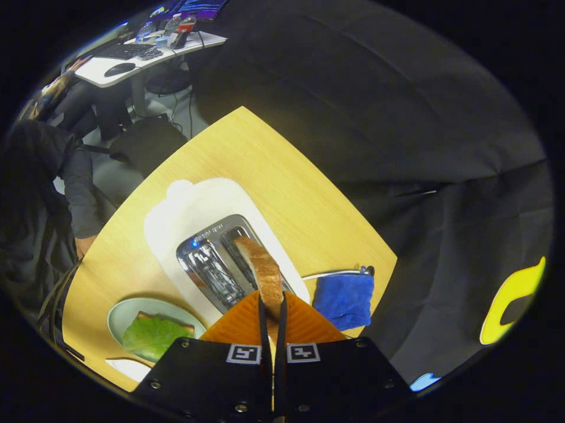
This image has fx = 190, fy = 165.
Depth reading at pixel (x=351, y=161), in centimetres?
66.3 cm
So how far away from us is the table @ (x=265, y=170) in this picture, in centimetres?
43.2 cm
Which is further into the scene, pixel (x=418, y=212) or the folded blue cloth @ (x=344, y=300)?
pixel (x=418, y=212)
What is the range offset of pixel (x=181, y=98) behind pixel (x=318, y=272), in centimetres?
53.9 cm
How far is the crinkled green leaf @ (x=153, y=334) from where the picture was taken, in centimetres?
20.4 cm
Need to know if pixel (x=189, y=171) is further from the camera than pixel (x=185, y=108). Write 1 for yes and 0 for no.
0
